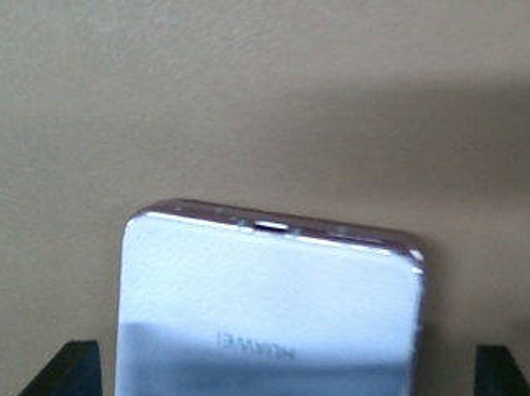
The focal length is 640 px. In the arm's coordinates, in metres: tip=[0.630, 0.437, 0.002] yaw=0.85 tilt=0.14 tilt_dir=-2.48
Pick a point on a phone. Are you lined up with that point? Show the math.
Phone: at (270, 375)
Spot straight below the gripper: (294, 360)
Offset right in the image: about -0.003 m
Offset up in the image: about 0.001 m
Image right, in the arm's axes = (cos(yaw), sin(yaw)) = (cos(0.85), sin(0.85)) = (0.660, 0.751)
Image up, in the arm's axes = (-sin(yaw), cos(yaw)) = (-0.751, 0.660)
Move = offset right * image right + offset up * image up = -0.003 * (0.660, 0.751) + 0.001 * (-0.751, 0.660) = (-0.003, -0.002) m
New position = tip + move = (0.630, 0.437) + (-0.003, -0.002) = (0.627, 0.435) m
Length of the move = sqrt((-0.003)^2 + (-0.002)^2) = 0.004 m
Lined up (within 0.02 m)? 0.004 < 0.02, so yes
